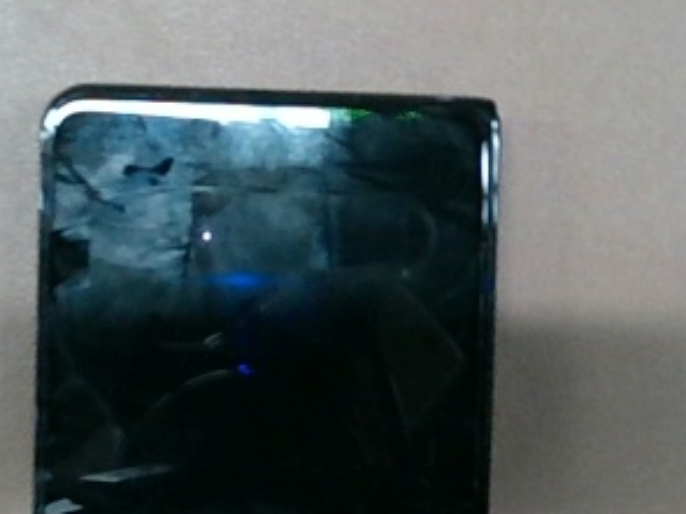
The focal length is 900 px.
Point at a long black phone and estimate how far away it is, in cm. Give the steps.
Pixel: (261, 417)
Endpoints: (36, 436), (489, 447)
Size in the image = √((489 − 36)² + (447 − 436)²) = 453 px
Real size ≈ 6.5 cm
Depth = focal length × real size / size in the image = 900 × 6.5 / 453 = 12.9 cm
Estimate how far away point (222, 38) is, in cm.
14.8
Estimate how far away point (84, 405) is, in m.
0.129
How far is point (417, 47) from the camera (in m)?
0.150
